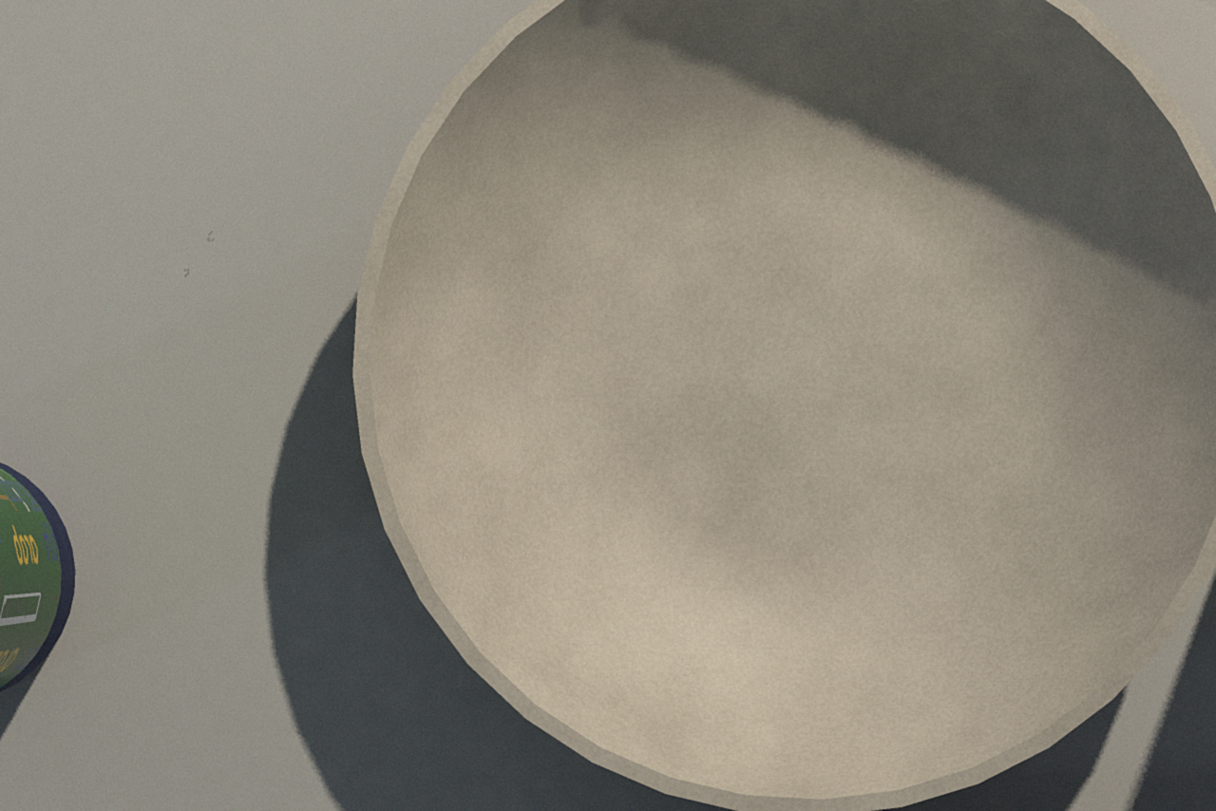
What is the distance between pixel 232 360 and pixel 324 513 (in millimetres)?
34

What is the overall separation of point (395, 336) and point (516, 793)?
9.2 centimetres

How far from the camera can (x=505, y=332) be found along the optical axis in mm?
550

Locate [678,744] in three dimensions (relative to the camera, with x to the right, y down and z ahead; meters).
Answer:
(0.013, 0.061, 0.530)

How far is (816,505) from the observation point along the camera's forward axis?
0.555m

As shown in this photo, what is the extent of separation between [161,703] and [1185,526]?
0.192 meters

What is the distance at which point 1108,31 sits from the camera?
52.6 centimetres

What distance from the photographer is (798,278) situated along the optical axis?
55.7 cm

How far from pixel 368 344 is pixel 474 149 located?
1.64 inches

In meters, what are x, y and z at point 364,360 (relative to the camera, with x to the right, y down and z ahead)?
(-0.043, -0.008, 0.523)

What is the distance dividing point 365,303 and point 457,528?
45 mm

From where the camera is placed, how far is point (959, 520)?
1.822 feet

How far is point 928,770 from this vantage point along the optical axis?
523 millimetres

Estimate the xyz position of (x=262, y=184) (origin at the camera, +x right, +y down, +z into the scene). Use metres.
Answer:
(-0.065, -0.042, 0.562)

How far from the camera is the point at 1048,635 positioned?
1.763 feet

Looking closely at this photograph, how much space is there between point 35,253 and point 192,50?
0.159 ft

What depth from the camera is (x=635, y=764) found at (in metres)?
0.520

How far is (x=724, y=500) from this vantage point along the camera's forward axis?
55.6 cm
